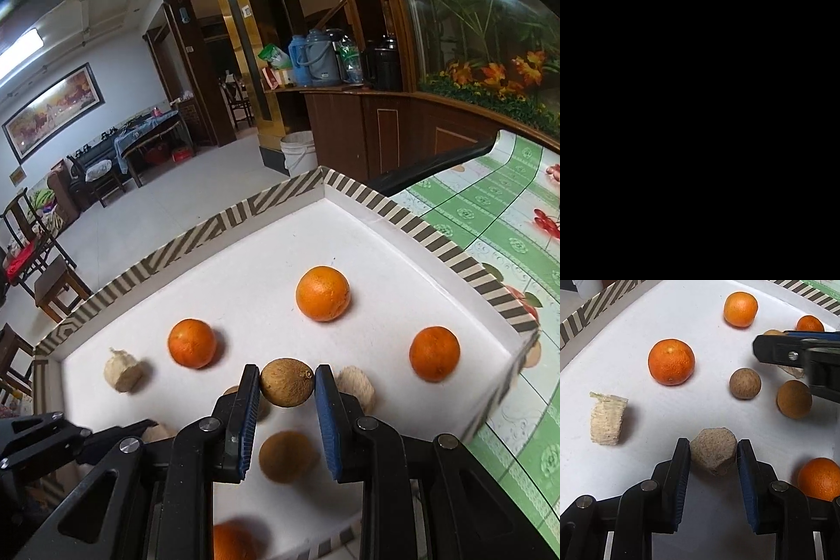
Q1. How far do you reckon the point at (789, 283) is from the point at (832, 359)? (Unit: mm) Digits only.
A1. 209

Q2. Assess if the point at (724, 395) is at a larger distance from the camera than the point at (702, 526).
A2. yes

Q3. What's the depth of the point at (832, 359) in this frame? (Unit: mm) Digits only.
A3. 60

Q4. Distance of the point at (739, 336) from the lens? (Unit: mm) Digits only.
A4. 183

Q5. What distance separates the point at (743, 553) from the camera? (Unit: mm) Digits only.
A5. 108

Q6. Could you figure out which of the point at (789, 283) and the point at (632, 358) is farther away?
A6. point at (789, 283)

